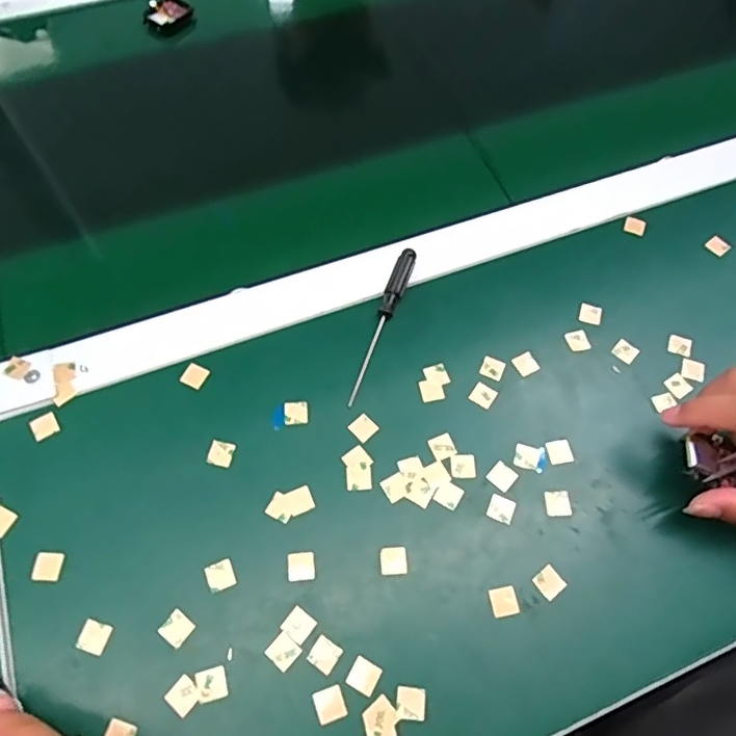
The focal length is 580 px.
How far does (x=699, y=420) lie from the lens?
1.098 ft

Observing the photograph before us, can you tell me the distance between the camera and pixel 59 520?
0.360 m

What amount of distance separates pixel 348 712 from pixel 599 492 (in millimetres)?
202

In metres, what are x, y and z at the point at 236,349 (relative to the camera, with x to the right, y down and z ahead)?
(-0.096, -0.013, 0.422)

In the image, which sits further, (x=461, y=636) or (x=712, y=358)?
(x=712, y=358)

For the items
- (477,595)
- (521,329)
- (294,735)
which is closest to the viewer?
(294,735)

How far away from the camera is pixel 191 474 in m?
0.374

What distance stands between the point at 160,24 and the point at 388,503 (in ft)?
1.745

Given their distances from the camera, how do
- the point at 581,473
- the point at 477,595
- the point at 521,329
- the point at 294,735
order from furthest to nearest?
the point at 521,329, the point at 581,473, the point at 477,595, the point at 294,735

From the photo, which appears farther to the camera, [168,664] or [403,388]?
[403,388]

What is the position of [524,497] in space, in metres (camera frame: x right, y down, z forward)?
(0.101, 0.083, 0.374)

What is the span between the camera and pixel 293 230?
0.497 meters

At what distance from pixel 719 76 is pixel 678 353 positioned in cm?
36.7

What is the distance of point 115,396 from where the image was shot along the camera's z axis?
1.304 ft

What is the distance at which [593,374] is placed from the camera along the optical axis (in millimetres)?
416

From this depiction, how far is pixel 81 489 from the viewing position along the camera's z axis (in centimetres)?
37.0

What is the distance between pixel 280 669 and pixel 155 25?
60.0 cm

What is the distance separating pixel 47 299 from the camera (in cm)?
45.0

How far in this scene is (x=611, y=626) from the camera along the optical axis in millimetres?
341

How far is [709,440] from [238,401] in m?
0.307

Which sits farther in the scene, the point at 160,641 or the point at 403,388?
the point at 403,388

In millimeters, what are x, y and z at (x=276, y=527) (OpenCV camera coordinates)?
(-57, 99, 361)

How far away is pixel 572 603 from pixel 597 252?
10.62 inches
